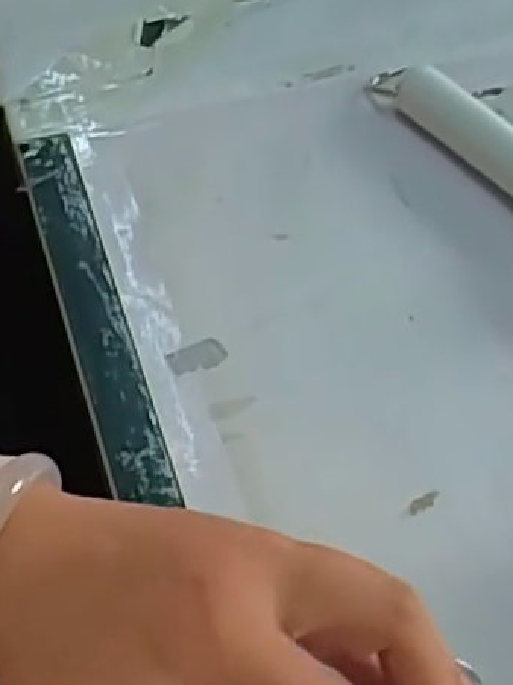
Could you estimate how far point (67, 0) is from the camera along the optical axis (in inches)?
19.83

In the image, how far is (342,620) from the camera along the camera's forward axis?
24.9 centimetres

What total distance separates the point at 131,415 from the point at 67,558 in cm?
10.9

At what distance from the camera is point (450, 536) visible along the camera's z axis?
338 mm

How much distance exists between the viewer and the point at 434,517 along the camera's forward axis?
343mm

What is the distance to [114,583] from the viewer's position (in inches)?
9.65

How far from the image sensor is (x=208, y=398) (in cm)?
36.2

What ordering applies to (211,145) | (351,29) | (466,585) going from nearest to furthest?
(466,585) < (211,145) < (351,29)

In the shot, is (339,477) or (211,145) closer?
(339,477)

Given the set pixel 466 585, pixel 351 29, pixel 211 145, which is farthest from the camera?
pixel 351 29

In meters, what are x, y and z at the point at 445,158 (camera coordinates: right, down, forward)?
(0.092, -0.090, 0.463)

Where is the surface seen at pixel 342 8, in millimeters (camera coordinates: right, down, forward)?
(48, -187, 527)

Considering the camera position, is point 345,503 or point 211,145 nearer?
point 345,503

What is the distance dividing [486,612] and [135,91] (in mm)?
299

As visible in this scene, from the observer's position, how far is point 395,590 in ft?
0.826

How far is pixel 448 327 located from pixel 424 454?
6.5 cm

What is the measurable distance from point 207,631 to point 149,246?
20.8cm

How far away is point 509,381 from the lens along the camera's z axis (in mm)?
382

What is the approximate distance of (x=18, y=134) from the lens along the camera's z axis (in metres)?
0.442

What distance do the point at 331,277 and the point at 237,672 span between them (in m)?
0.207

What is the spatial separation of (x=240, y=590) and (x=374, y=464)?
0.392ft

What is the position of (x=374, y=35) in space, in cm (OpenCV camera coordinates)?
(6.4, -16.9, 51.9)

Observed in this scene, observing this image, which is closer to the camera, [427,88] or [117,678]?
[117,678]
